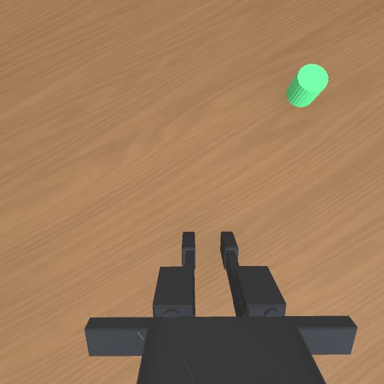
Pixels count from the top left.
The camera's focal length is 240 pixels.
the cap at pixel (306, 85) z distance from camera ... 6.3 in
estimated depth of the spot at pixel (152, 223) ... 6.5 in
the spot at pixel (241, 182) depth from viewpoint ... 6.7 in
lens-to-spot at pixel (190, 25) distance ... 7.4 in
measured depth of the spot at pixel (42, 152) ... 6.8 in
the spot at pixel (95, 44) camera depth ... 7.3 in
